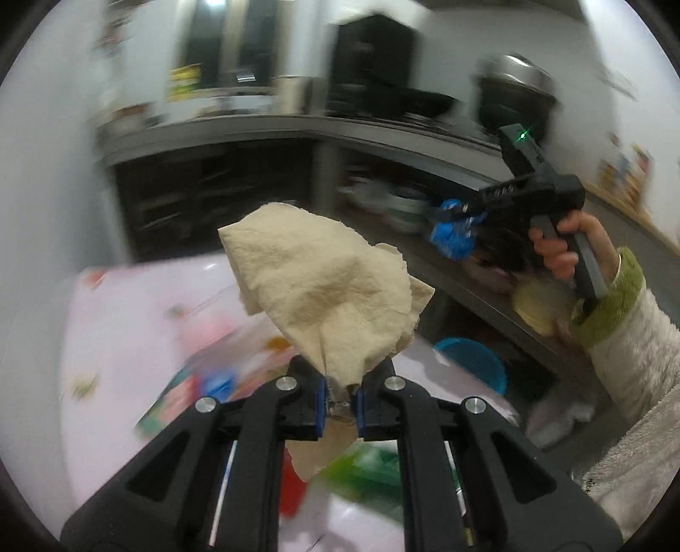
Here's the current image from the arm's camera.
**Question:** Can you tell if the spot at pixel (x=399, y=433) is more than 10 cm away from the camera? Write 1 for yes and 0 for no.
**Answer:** 0

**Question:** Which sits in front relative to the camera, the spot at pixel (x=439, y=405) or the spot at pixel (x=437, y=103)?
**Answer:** the spot at pixel (x=439, y=405)

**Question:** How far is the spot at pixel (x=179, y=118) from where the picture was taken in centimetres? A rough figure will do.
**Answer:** 111 cm

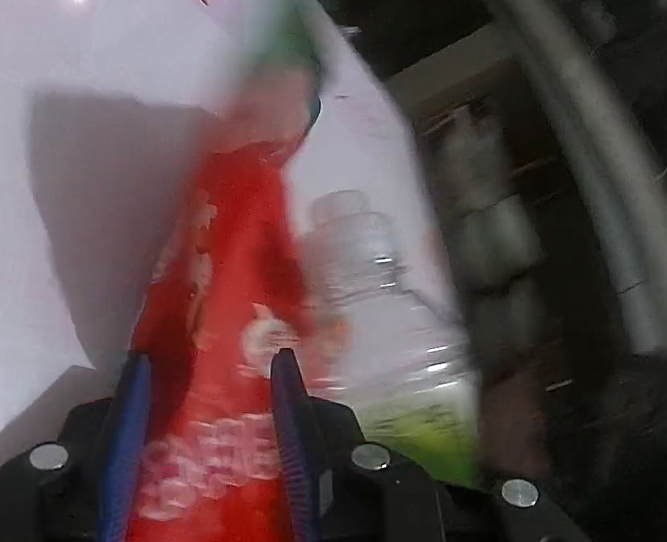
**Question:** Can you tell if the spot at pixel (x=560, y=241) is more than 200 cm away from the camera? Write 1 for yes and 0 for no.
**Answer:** 0

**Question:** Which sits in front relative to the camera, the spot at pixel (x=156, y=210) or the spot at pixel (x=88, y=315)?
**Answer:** the spot at pixel (x=88, y=315)

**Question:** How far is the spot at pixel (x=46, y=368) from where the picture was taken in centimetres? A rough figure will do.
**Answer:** 11 cm

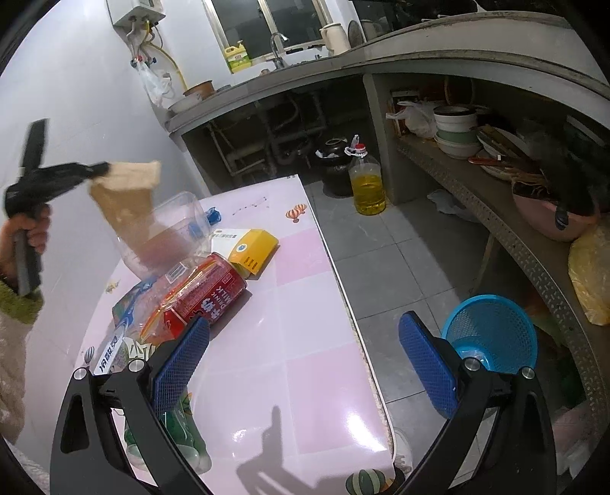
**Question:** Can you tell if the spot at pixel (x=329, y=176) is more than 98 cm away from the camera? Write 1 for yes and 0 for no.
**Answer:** 1

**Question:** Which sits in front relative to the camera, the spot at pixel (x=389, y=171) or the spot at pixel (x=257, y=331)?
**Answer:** the spot at pixel (x=257, y=331)

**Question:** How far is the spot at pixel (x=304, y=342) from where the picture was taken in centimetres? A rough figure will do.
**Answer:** 23 cm

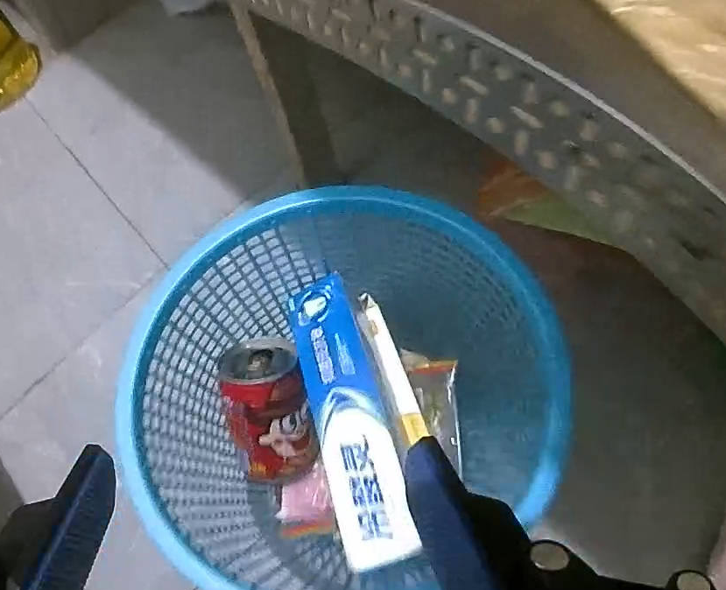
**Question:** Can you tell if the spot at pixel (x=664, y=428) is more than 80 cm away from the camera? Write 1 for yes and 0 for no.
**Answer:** 0

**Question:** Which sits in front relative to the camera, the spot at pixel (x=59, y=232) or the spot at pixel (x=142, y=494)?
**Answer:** the spot at pixel (x=142, y=494)

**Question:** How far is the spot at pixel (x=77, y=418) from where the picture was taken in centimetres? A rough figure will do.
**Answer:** 51 cm

